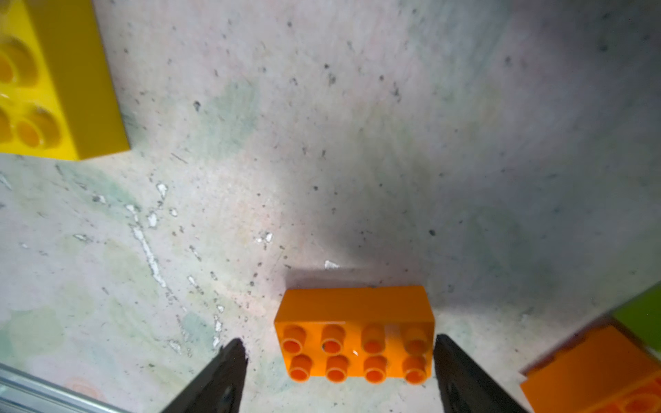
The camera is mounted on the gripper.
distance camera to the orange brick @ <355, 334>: 9.3 centimetres
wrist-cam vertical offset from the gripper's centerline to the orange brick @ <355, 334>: up by 0.5 centimetres
